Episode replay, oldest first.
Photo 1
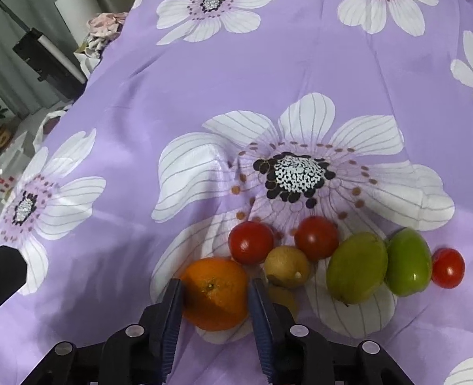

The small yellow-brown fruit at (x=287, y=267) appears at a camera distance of 129 millimeters.
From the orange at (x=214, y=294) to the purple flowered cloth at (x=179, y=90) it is 250 millimeters.
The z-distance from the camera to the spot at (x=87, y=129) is 269 millimeters.
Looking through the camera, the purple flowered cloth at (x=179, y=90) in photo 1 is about 278 millimeters away.
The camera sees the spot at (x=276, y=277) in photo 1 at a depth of 130 millimeters.
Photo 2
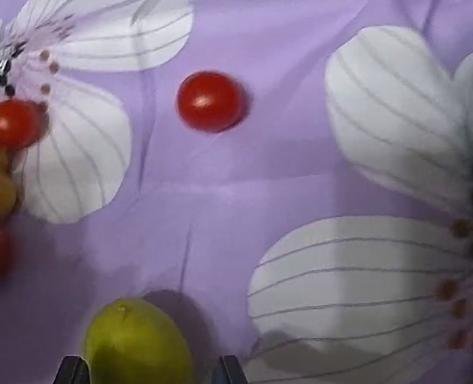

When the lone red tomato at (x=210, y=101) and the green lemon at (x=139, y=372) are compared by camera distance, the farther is the lone red tomato.
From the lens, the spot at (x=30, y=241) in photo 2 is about 181 millimeters away.
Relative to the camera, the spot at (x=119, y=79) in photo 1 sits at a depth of 334 millimeters.
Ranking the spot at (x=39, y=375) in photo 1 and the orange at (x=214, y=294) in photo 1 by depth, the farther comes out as the orange at (x=214, y=294) in photo 1.
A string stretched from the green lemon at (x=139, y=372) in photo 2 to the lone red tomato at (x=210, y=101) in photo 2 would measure 111 millimeters.
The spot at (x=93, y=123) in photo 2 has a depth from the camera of 208 millimeters.
